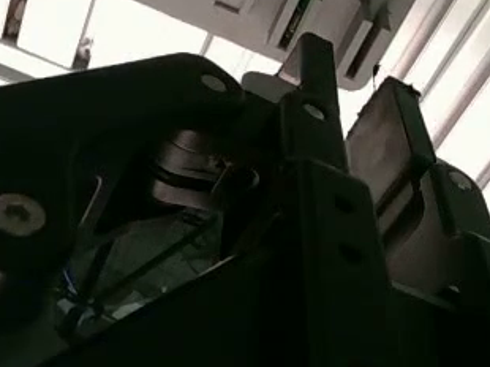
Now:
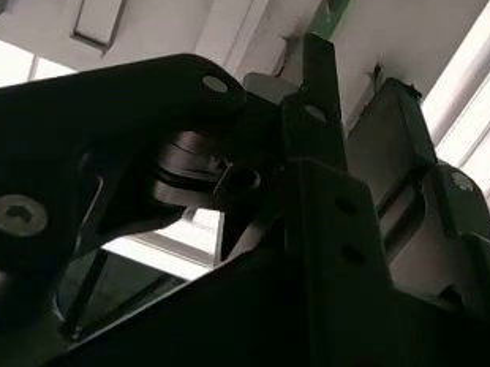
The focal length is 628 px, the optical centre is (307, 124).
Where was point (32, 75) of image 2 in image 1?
[91, 5]
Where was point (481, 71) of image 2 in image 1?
out of view
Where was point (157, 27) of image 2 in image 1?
out of view
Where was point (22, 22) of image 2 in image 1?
out of view
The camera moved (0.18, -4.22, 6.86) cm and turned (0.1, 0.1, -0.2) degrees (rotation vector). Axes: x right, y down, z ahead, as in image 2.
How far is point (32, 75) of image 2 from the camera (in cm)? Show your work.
In image 1: (91, 5)
Lens distortion: small
Corrected for the turn = (91, 5) rotated by (-0.1, -0.1, 0.2) degrees = (90, 5)
Disparity in y = 5 − 75 = -70 px
Pixels from centre = 5 − 124 = -119 px
Depth = (focal length × move down − pixels from centre × move ahead) ÷ disparity = (628 × (-4.22) − (-119) × 6.86) ÷ (-70) = (-2650.16 − (-816.34)) ÷ (-70) = -1833.82 ÷ (-70) = 26.2 cm
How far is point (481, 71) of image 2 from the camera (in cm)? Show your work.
In image 1: out of view, so can't triangulate
Depth by eye ≈ 25.1 cm
